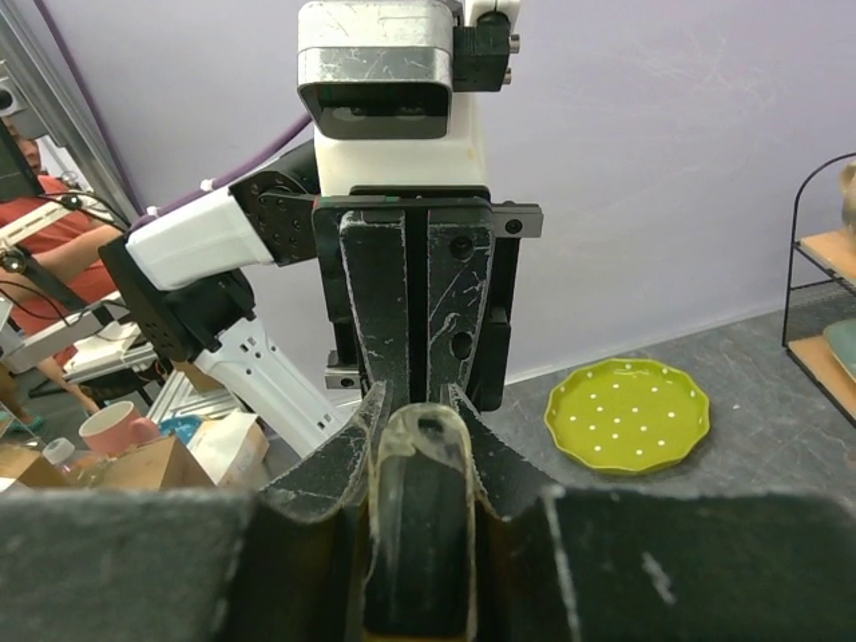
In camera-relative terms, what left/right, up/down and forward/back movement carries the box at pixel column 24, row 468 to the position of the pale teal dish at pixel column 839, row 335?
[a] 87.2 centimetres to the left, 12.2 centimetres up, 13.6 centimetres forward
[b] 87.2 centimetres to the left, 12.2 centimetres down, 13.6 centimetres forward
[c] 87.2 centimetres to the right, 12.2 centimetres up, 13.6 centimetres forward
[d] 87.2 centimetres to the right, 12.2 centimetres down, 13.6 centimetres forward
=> [c]
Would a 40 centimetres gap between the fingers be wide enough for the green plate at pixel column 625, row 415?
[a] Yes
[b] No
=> [a]
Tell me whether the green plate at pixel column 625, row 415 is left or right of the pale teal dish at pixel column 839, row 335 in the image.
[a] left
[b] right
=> [a]
